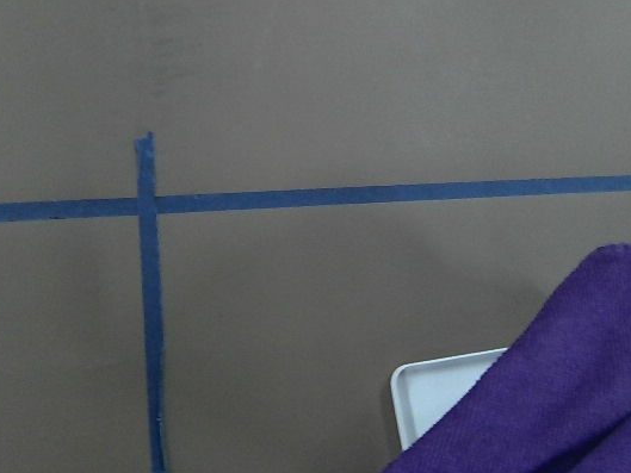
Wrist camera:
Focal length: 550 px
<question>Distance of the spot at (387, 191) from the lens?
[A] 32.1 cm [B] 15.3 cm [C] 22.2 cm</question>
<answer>[A] 32.1 cm</answer>
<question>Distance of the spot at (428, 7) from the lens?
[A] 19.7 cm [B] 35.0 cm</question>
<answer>[B] 35.0 cm</answer>
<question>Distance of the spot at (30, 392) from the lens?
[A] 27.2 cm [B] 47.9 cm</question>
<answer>[A] 27.2 cm</answer>
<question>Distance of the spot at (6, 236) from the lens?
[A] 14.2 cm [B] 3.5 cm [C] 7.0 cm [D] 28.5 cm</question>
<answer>[D] 28.5 cm</answer>
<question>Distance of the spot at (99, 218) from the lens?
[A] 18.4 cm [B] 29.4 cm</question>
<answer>[B] 29.4 cm</answer>
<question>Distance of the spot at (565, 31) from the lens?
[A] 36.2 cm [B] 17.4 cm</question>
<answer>[A] 36.2 cm</answer>
